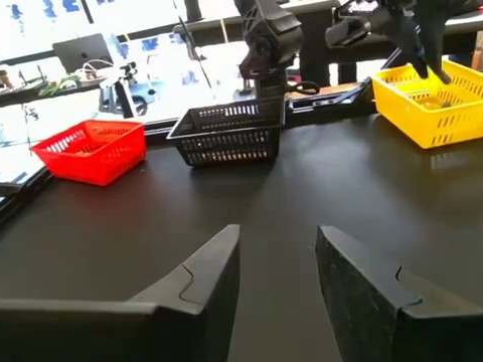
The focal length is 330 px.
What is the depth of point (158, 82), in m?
2.51
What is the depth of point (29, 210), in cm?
44.0
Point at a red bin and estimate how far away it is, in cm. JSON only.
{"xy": [77, 159], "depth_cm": 44.1}
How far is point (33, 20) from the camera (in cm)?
287.4
